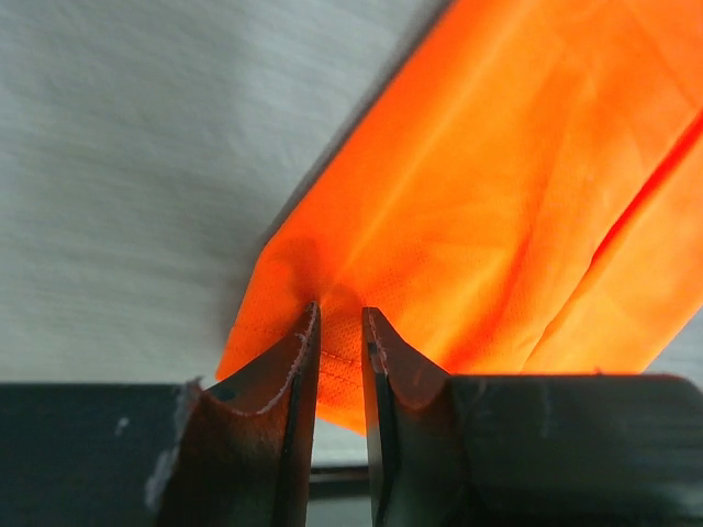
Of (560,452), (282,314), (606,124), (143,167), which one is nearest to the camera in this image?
(560,452)

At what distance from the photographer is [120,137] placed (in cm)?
11.1

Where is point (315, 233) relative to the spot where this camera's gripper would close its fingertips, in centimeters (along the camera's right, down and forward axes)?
(-0.8, -2.9, -1.1)

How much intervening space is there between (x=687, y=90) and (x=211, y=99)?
0.18 meters

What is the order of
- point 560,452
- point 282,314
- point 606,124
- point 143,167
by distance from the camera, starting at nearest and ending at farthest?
point 560,452
point 143,167
point 282,314
point 606,124

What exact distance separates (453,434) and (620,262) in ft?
0.64

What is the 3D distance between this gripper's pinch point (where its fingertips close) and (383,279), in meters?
0.02

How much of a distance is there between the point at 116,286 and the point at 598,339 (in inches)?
8.32

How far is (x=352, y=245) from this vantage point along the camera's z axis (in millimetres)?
144

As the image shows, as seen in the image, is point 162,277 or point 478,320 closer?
point 162,277

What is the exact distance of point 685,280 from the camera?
0.22m

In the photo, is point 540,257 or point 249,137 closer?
point 249,137

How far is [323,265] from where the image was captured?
0.469ft

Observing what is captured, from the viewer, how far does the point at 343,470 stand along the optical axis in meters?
0.18

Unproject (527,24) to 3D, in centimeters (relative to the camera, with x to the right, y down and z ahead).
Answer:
(5.7, -7.8, 13.8)

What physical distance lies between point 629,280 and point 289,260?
0.547ft

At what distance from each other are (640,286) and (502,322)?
0.286 feet

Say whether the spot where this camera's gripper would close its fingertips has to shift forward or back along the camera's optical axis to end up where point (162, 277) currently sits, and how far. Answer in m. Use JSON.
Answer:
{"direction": "back", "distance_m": 0.022}

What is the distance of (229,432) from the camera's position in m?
0.04

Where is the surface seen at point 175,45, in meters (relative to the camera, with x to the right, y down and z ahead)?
(-0.045, -0.056, 0.109)

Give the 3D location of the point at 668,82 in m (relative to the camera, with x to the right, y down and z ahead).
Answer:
(0.124, -0.072, 0.167)

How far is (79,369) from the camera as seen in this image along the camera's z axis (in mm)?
128

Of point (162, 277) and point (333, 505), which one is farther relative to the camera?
point (333, 505)

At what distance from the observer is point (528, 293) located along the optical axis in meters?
0.17

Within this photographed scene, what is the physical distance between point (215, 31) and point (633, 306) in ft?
0.71

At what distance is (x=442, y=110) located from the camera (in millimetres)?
137

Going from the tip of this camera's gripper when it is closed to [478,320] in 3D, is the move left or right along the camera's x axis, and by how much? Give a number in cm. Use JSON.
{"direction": "right", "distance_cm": 5.4}
